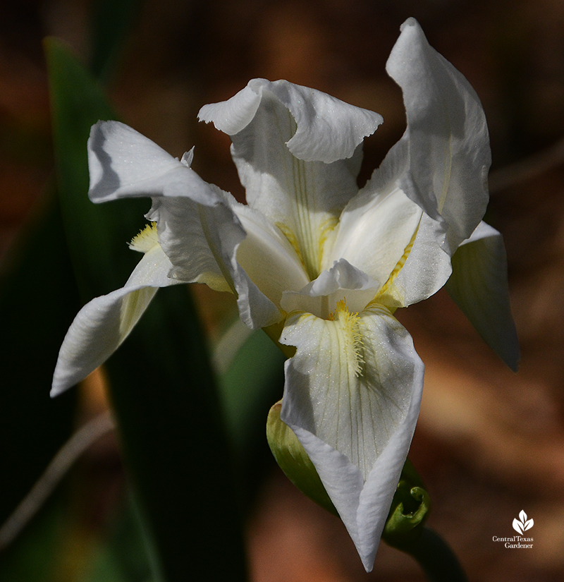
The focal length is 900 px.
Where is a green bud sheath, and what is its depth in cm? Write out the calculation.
Pixel: (295, 459)
Opposite edges: (269, 411), (334, 514)
Span in the image = √((334 − 269)² + (514 − 411)²) = 122 px
Real span ≈ 2.4 cm
Depth = focal length × real span ÷ span in the image = 900 × 2.4 ÷ 122 = 17.7 cm
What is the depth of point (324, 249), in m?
0.201
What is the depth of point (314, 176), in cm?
20.0
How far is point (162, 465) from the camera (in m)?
0.207
